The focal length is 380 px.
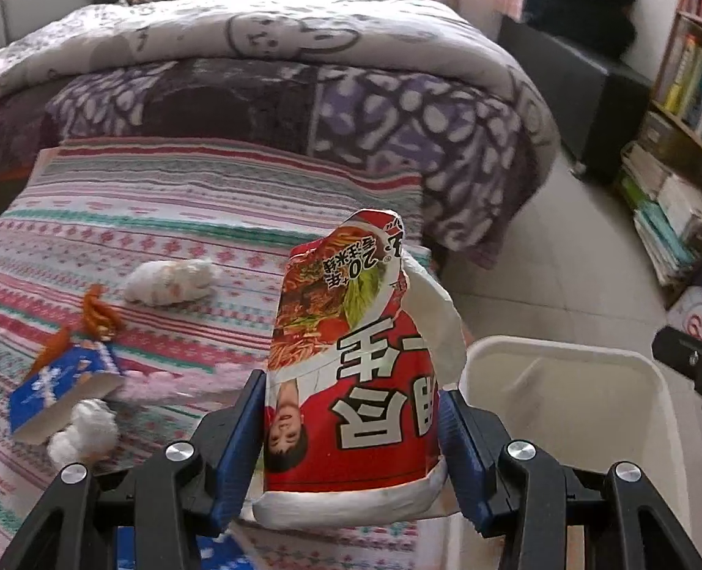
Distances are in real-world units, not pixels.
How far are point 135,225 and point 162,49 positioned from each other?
0.374 m

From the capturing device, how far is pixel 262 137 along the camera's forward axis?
46.1cm

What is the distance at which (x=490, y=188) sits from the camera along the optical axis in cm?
44.8

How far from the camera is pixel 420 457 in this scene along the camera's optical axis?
0.087m

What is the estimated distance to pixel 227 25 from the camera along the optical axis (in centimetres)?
46.3

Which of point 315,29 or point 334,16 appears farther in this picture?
point 334,16

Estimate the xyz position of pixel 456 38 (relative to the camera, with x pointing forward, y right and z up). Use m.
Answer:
(0.452, 0.155, 0.361)

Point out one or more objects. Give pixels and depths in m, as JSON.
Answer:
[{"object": "white bin", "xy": [658, 402], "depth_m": 0.253}, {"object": "red noodle cup wrapper", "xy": [353, 371], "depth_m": 0.095}, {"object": "striped cloth table", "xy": [53, 261], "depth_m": 0.307}, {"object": "blue carton", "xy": [59, 389], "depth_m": 0.194}, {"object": "bed", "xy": [267, 65], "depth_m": 0.457}, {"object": "orange scrap", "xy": [99, 313], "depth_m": 0.260}]

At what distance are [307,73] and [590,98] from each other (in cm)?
92.2

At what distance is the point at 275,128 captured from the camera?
45.5cm

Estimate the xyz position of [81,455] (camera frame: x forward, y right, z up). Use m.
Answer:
(0.173, -0.168, -0.106)

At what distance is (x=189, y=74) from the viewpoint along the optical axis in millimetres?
460

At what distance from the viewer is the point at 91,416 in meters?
0.184

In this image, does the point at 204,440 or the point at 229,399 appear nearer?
the point at 204,440

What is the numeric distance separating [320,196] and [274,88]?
179 millimetres

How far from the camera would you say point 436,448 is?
94mm

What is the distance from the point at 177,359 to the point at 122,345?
5.4 centimetres

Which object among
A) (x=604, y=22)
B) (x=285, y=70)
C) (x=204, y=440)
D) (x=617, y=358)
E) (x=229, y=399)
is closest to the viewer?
(x=204, y=440)
